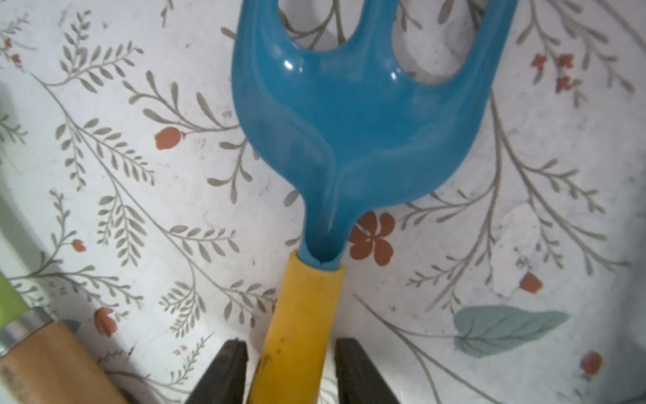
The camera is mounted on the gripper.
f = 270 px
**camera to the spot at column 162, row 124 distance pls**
9.1 centimeters

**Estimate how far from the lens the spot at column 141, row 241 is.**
9.8 centimeters

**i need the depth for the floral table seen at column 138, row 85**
9.0 centimeters

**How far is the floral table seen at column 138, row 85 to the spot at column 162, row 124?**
1.6 centimeters

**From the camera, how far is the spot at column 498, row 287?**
8.7 centimeters

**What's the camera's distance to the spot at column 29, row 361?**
8.8 centimeters

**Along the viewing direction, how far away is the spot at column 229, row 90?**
8.7 centimeters

